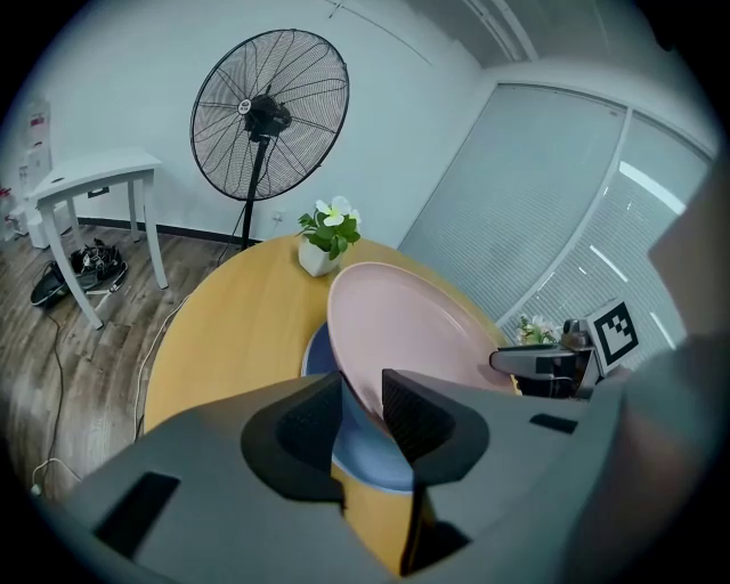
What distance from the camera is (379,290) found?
0.182 m

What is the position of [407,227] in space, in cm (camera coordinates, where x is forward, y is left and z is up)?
(151.2, -41.9, 57.6)

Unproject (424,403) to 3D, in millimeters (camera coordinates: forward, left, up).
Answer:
(64, -27, -49)

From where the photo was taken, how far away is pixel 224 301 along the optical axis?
7.97 inches

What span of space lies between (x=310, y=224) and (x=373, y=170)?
121.9 cm

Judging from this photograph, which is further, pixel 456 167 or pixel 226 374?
pixel 456 167

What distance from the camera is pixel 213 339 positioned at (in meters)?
0.162

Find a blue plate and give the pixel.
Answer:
(365,447)

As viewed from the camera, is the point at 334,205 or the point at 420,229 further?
the point at 420,229

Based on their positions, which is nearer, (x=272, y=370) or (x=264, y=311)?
(x=272, y=370)

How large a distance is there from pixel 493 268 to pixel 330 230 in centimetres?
106.9

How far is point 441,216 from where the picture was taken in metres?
1.235

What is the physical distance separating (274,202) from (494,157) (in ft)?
5.591

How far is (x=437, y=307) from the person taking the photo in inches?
8.50

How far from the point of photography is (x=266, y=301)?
24.0cm

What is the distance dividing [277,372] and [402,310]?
159 millimetres

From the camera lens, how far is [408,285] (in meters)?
0.211

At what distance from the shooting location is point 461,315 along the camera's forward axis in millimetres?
216
